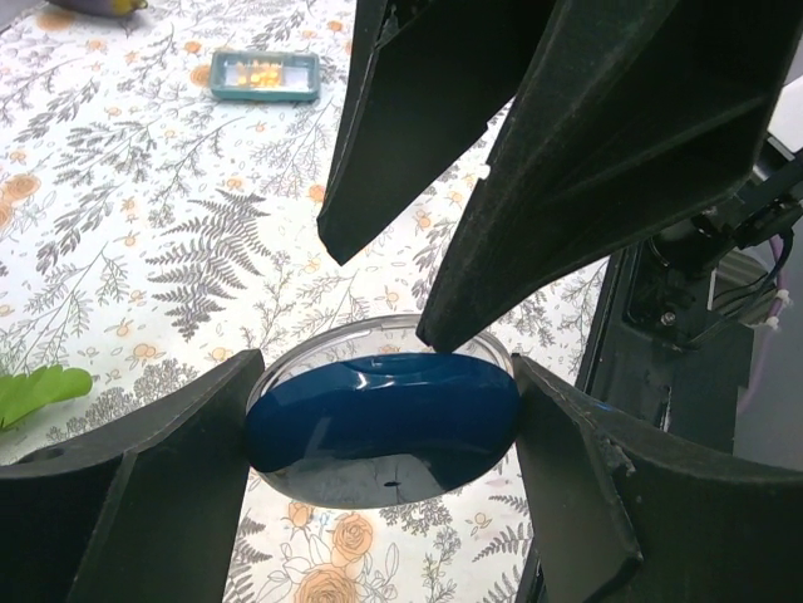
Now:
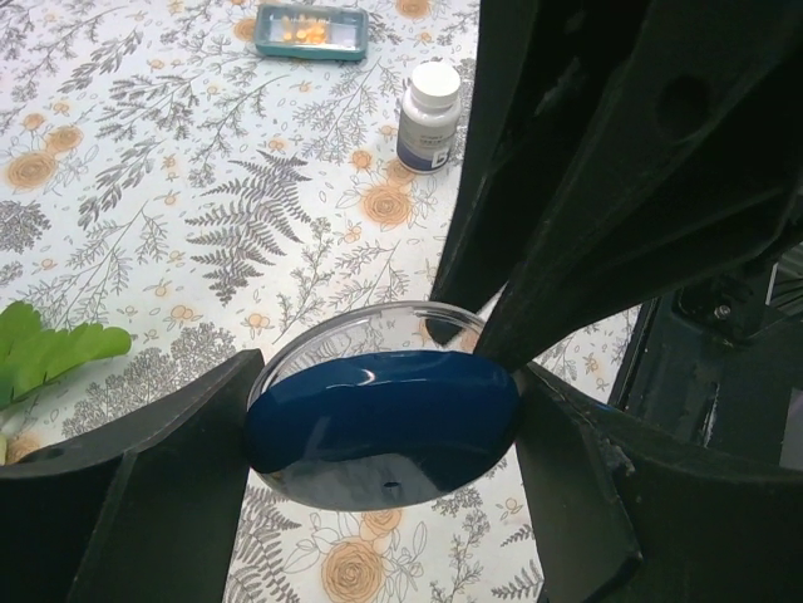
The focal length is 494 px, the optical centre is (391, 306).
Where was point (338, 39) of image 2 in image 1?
[291, 81]
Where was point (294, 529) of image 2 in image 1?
[264, 561]
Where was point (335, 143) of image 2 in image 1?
[292, 179]
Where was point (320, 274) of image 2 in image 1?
[282, 305]
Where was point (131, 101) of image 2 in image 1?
[88, 147]
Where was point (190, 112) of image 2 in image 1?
[148, 155]
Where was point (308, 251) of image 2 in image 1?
[269, 284]
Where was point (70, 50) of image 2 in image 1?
[27, 101]
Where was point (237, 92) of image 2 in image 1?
[195, 135]
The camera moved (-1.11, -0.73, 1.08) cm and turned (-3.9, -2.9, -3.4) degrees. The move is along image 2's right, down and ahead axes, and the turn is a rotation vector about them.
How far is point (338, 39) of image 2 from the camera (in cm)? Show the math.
In image 1: (291, 81)
Lens distortion: small
With the camera's turn undone = (291, 81) rotated by (3.9, 2.9, 3.4) degrees = (329, 36)
Shift in x = 329 - 338 = -9 px, too small to triangulate
Depth by eye ~ 50.2 cm
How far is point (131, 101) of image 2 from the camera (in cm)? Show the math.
In image 1: (88, 147)
Lens distortion: small
With the camera's turn undone = (88, 147) rotated by (3.9, 2.9, 3.4) degrees = (125, 97)
Shift in x = 125 - 131 = -6 px, too small to triangulate
Depth by eye ~ 46.8 cm
